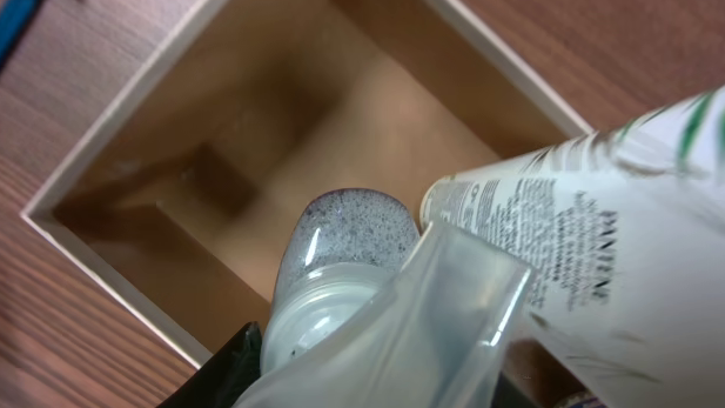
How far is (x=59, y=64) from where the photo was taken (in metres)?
0.25

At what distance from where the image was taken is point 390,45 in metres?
0.24

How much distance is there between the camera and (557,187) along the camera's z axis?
0.346ft

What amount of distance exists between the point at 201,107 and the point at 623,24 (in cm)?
28.3

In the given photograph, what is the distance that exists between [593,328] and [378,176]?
181mm

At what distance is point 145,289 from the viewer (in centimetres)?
17.4

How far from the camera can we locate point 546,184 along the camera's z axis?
0.11m

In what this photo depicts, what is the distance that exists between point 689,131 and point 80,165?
0.686 feet

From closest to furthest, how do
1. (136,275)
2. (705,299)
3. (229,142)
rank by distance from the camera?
(705,299) → (136,275) → (229,142)

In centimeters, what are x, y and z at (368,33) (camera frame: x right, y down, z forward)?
(0.4, -11.2, 24.9)

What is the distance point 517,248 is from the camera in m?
0.12

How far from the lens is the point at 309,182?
0.851 ft

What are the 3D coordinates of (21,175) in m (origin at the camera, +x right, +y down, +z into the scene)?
(-0.233, -0.019, 0.256)

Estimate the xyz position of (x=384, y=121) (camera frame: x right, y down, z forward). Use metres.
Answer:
(0.015, -0.056, 0.258)

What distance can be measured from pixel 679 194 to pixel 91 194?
0.22 metres

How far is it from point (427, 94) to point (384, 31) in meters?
0.05

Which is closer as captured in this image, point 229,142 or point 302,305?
point 302,305

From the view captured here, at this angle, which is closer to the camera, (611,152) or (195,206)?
(611,152)

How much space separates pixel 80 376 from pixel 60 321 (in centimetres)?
4.2

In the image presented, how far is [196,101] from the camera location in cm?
20.8

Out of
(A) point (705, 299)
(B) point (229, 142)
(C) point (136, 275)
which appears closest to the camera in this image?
(A) point (705, 299)

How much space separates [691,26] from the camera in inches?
10.26

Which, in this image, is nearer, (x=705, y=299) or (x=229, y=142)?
(x=705, y=299)
